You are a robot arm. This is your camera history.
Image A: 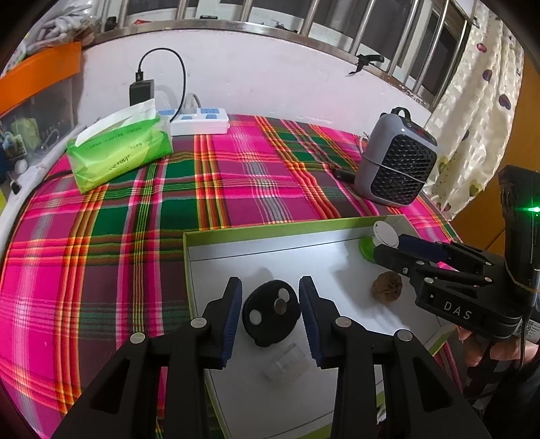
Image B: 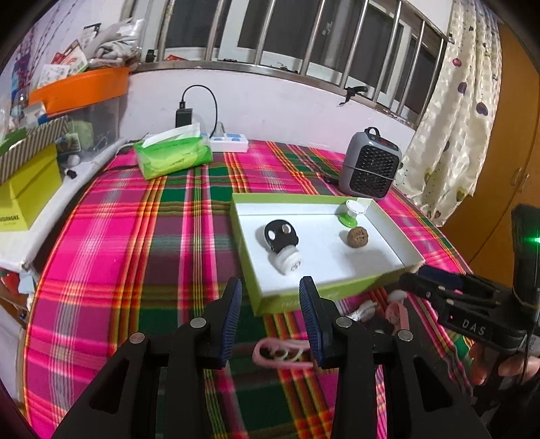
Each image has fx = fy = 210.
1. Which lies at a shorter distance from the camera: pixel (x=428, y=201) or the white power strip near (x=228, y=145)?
The white power strip near (x=228, y=145)
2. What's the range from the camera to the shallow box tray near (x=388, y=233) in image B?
Roughly 29.5cm
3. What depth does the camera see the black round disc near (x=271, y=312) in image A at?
Roughly 12.1cm
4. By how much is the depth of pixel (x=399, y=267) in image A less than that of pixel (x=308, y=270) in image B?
8.4cm
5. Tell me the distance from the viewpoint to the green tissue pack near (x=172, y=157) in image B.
Roughly 31.6cm
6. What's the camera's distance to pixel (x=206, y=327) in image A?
Roughly 7.3cm
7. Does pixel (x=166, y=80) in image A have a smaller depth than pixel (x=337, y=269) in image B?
No
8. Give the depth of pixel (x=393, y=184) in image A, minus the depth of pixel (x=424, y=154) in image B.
-38.9cm
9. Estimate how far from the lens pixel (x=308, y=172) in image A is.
Roughly 29.0cm
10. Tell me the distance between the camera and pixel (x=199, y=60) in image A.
Roughly 30.8cm
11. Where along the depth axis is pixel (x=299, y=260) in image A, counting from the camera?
Roughly 18.1cm
